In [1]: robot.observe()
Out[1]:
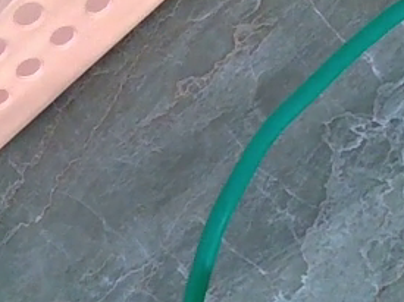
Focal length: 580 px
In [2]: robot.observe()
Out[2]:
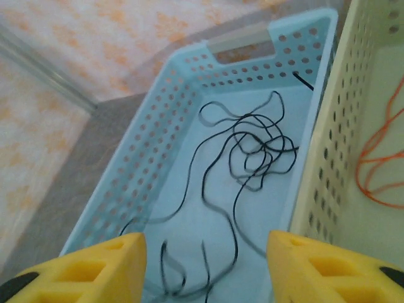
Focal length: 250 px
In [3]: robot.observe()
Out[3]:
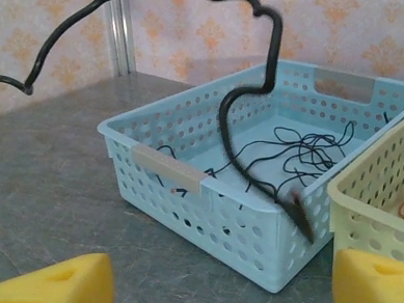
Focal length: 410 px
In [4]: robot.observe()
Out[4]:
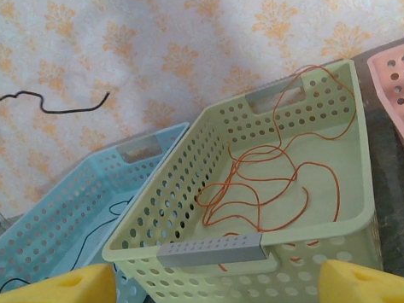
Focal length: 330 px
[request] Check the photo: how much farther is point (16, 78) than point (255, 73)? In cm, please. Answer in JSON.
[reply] {"estimate_cm": 10.8}
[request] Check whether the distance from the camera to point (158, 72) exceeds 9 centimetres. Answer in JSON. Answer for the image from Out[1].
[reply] {"estimate": true}
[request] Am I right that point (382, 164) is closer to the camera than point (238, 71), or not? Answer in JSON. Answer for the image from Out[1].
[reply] {"estimate": true}
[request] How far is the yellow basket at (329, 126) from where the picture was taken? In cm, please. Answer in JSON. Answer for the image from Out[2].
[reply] {"estimate_cm": 16.5}
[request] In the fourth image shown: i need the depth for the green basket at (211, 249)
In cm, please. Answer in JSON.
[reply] {"estimate_cm": 21.3}
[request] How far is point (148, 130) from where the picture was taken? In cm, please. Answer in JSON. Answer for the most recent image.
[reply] {"estimate_cm": 55.3}
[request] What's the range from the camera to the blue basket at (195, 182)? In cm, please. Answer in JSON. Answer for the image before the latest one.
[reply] {"estimate_cm": 28.7}
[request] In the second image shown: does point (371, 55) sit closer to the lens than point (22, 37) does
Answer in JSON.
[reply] {"estimate": true}
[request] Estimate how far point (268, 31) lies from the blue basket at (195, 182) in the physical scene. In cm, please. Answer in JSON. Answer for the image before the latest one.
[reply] {"estimate_cm": 36.9}
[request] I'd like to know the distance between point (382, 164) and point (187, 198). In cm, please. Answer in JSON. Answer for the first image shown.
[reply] {"estimate_cm": 5.5}
